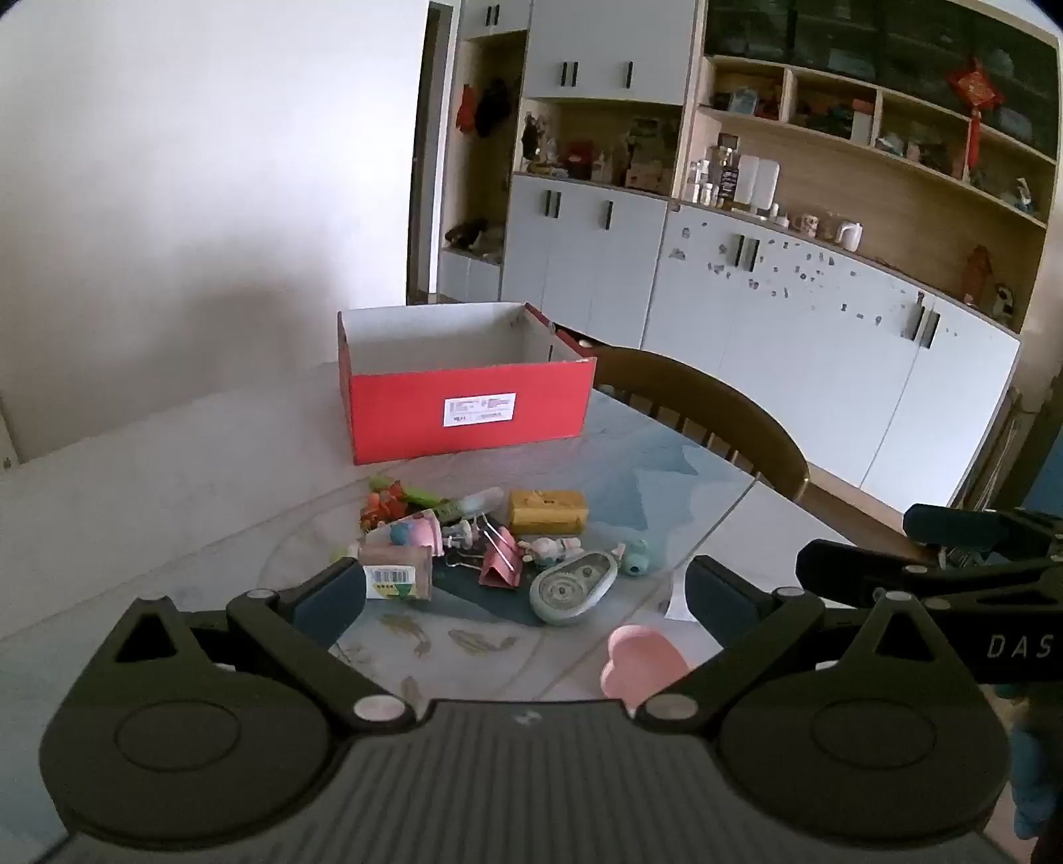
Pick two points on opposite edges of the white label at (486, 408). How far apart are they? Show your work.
True size ≈ 7.8 cm
Endpoints: (444, 413), (514, 406)
Size in pixels = √((514 - 444)² + (413 - 406)²) = 70 px
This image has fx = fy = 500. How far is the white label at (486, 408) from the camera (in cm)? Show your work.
Distance = focal length × true size / size in pixels = 500 × 7.8 / 70 = 55.7 cm
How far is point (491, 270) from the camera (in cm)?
286.0
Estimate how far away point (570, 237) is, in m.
2.389
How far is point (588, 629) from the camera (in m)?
0.372
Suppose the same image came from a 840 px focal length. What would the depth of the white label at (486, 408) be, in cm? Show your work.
Distance = focal length × true size / size in pixels = 840 × 7.8 / 70 = 93.6 cm
